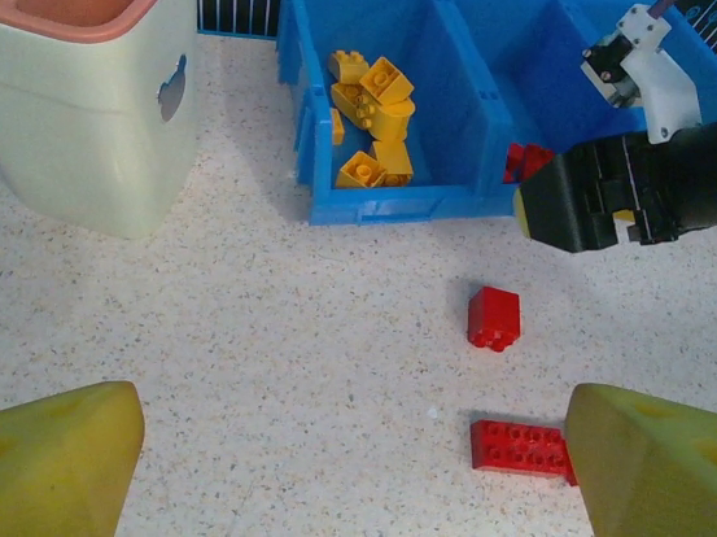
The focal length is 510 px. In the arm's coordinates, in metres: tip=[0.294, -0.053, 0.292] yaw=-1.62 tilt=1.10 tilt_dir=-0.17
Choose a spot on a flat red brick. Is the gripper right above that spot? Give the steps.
Flat red brick: pixel (520, 446)
Going straight down, the gripper lands at: (252, 527)
Gap right in the image ~ 0.184 m
Gap up in the image ~ 0.054 m
Image right, in the arm's axes = (cos(yaw), sin(yaw)) = (cos(-1.62), sin(-1.62)) = (-0.049, -0.999)
Image up, in the arm's axes = (-sin(yaw), cos(yaw)) = (0.999, -0.049)
Move = gap right * image right + gap up * image up = 0.184 * (-0.049, -0.999) + 0.054 * (0.999, -0.049) = (0.045, -0.186) m
Goal = tip + move = (0.294, -0.053) + (0.045, -0.186) = (0.339, -0.239) m
Length of the move = sqrt(0.045**2 + (-0.186)**2) = 0.191 m
Lined up (within 0.02 m)? 0.191 >= 0.02, so no
